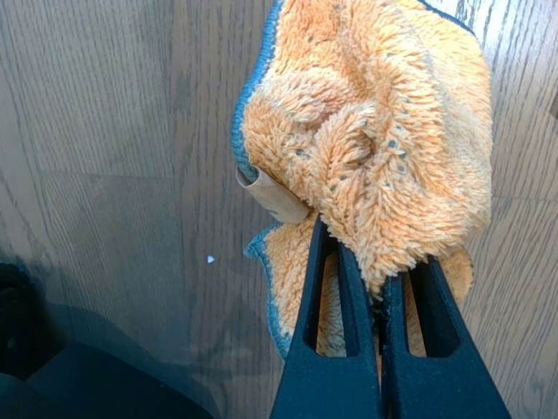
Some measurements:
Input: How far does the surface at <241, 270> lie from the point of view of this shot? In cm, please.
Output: 46.0 centimeters or so.
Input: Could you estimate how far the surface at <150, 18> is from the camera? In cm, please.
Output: Roughly 38.4 centimeters.
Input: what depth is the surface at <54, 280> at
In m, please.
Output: Somewhere near 0.488 meters.
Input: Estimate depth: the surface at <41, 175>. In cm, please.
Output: The surface at <41, 175> sits about 44.6 centimeters away.
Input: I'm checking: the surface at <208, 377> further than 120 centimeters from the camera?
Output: No
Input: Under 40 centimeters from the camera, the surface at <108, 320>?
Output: No
